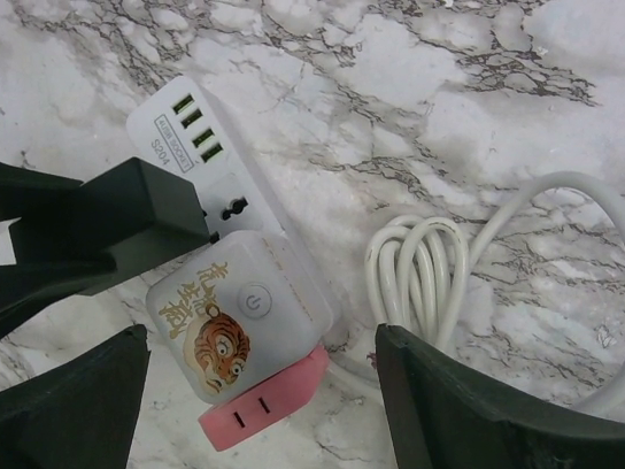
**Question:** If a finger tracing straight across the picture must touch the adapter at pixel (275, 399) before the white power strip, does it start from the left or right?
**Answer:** right

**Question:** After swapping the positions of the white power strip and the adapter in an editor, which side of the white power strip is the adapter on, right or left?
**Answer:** left

